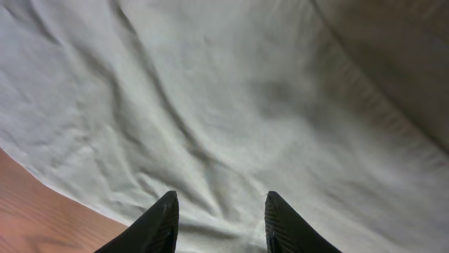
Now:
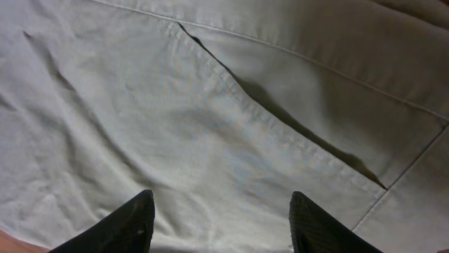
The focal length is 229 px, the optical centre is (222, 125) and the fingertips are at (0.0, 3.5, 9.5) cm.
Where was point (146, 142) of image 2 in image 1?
[212, 110]
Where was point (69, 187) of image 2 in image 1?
[109, 142]
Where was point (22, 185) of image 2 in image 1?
[58, 131]
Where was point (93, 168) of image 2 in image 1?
[139, 127]
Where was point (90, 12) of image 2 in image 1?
out of view
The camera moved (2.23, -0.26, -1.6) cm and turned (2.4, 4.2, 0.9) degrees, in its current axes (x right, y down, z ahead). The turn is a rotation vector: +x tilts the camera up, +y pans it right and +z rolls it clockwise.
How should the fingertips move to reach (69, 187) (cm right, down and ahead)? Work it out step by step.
Same point in image 1: (109, 142)
Lens distortion: too large to triangulate
Estimated depth ≈ 22.5 cm
Right of the camera ≈ -15.3 cm
Down from the camera ≈ 6.2 cm
From the fingertips = (right, down, depth) - fingertips = (-15.3, 6.2, 22.5) - (0.0, 3.5, 9.5) = (-15.3, 2.7, 13.0) cm
Between the fingers? no
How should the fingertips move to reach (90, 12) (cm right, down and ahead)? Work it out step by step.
Same point in image 1: out of view, so can't triangulate
Estimated depth ≈ 17.3 cm
Right of the camera ≈ -10.1 cm
Down from the camera ≈ -8.7 cm
From the fingertips = (right, down, depth) - fingertips = (-10.1, -8.7, 17.3) - (0.0, 3.5, 9.5) = (-10.1, -12.2, 7.8) cm
Between the fingers? no
